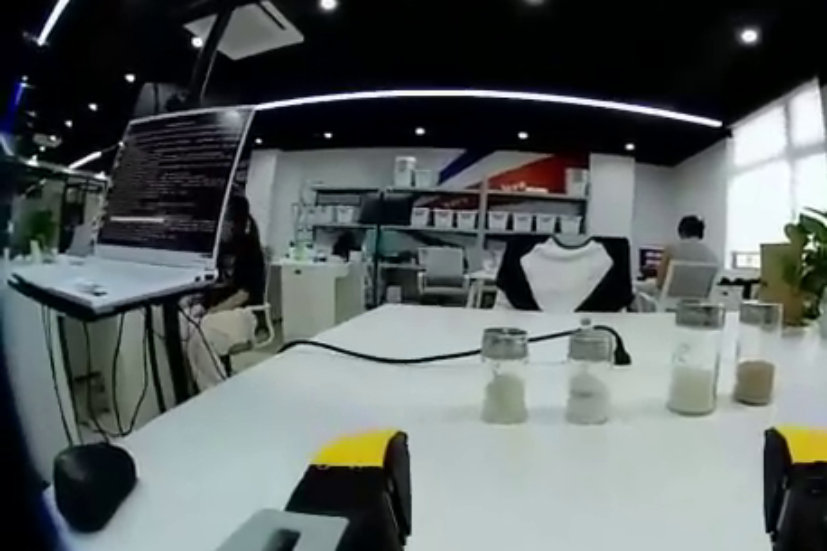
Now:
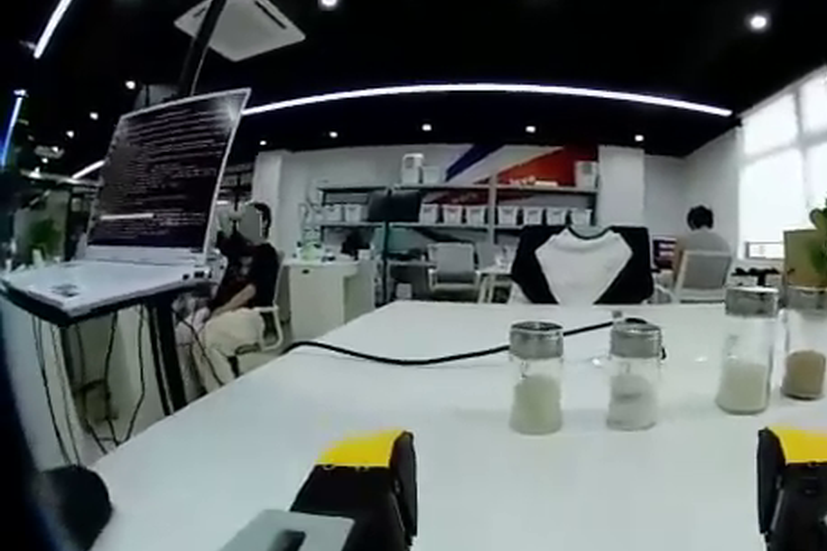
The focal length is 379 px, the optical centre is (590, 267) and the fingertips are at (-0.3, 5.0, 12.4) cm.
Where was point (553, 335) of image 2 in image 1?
[518, 340]
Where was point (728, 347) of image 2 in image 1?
[680, 355]
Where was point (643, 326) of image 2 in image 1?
[604, 333]
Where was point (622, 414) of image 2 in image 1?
[579, 411]
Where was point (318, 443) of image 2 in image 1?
[312, 442]
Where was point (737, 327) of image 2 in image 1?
[689, 338]
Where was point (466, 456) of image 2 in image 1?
[453, 452]
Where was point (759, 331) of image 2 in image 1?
[709, 341]
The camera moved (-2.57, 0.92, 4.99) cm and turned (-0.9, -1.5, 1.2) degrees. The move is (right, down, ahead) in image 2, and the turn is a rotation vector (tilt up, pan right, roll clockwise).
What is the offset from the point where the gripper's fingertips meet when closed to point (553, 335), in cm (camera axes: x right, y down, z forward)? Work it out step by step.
In image 1: (518, 340)
Lens distortion: small
Without the rotation = (518, 340) rotated by (0.9, 1.5, -1.2) degrees = (530, 335)
Disparity in x = 530 − 553 = -23 px
Pixels from centre = 530 − 590 = -60 px
Depth = (focal length × move right − pixels from centre × move ahead) / disparity = (379 × (-2.57) − (-60) × 4.99) / (-23) = (-974.03 − (-299.4)) / (-23) = -674.63 / (-23) = 29.3 cm
Right of the camera = (x − centre x) × depth / focal length = (553 − 590) × 29.3 / 379 = -2.9 cm
Down from the camera = (y − centre y) × depth / focal length = (335 − 267) × 29.3 / 379 = 5.3 cm
Offset = (right, down, depth) − fingertips = (-2.9, 5.3, 29.3) − (-0.3, 5.0, 12.4) = (-2.6, 0.3, 16.9) cm
Would the fingertips close on that exact spot? no
